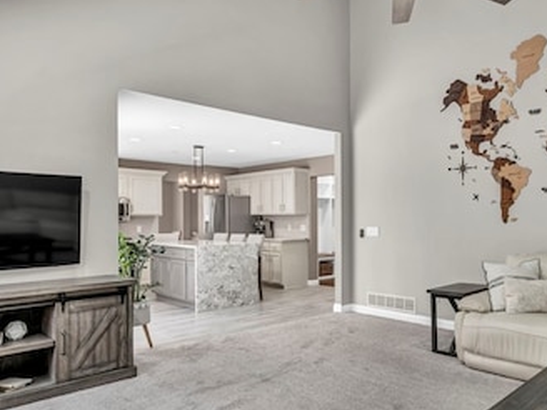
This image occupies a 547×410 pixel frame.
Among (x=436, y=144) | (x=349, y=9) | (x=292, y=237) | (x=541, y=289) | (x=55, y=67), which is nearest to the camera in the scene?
(x=541, y=289)

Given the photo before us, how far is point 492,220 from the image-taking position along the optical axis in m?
4.45

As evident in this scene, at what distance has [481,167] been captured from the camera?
4.57 meters

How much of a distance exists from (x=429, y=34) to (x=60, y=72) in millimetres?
3752

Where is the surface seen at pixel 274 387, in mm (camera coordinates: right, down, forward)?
(30, 1367, 3382)

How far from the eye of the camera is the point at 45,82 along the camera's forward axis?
4030mm

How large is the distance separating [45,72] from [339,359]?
129 inches

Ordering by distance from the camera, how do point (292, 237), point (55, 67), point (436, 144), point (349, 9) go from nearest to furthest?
point (55, 67) → point (436, 144) → point (349, 9) → point (292, 237)

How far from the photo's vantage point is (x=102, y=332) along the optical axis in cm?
376

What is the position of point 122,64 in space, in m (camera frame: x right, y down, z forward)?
(-1.22, -1.19, 4.38)

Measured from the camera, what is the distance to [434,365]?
3.59 metres

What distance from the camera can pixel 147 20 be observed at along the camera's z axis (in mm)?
4515

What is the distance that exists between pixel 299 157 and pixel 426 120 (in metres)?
4.24

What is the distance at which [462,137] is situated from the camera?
4767mm

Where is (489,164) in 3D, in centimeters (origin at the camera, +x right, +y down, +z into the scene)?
(231, -44, 450)

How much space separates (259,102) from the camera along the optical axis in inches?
211

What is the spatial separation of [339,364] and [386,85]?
357cm

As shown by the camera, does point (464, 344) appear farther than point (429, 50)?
No

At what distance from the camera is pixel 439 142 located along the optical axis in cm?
501

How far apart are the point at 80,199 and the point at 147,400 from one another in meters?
1.72

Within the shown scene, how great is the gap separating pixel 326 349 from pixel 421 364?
3.16ft

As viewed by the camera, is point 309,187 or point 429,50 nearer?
point 429,50
